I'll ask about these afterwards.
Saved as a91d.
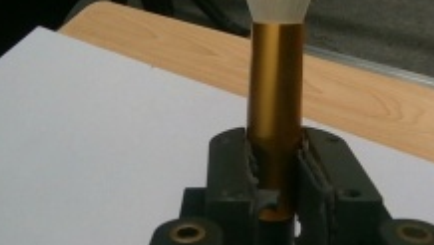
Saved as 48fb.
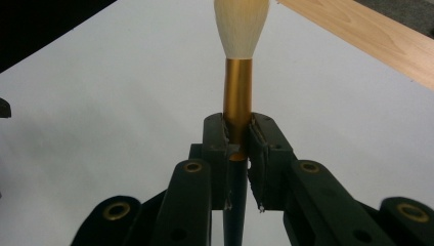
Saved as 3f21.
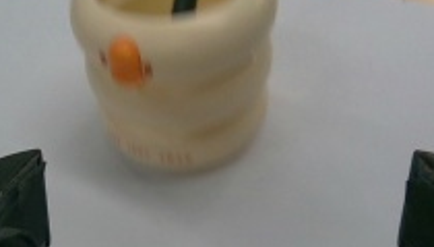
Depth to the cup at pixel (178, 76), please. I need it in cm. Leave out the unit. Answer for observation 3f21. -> 19.8
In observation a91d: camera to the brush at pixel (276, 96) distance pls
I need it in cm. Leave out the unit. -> 9.0
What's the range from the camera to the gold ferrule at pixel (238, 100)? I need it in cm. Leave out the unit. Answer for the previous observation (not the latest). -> 9.0
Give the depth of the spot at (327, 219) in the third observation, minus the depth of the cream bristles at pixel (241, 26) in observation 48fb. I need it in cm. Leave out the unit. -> 16.0
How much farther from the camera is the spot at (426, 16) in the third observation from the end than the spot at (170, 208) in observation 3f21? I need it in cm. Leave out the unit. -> 113.5
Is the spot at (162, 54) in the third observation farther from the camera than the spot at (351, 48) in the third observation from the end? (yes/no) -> no
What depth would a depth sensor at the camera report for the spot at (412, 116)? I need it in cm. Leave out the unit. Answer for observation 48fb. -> 24.0
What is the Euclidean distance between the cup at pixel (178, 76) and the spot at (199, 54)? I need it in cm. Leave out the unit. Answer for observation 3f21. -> 1.3
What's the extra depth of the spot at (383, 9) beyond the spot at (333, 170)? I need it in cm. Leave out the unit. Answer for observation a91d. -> 136.4
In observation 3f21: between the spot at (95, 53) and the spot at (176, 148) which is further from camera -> spot at (176, 148)
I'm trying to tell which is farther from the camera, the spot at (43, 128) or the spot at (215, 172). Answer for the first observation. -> spot at (43, 128)
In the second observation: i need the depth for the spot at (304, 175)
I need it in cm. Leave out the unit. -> 6.6
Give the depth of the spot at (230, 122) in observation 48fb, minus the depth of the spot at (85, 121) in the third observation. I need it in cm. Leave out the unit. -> -19.8
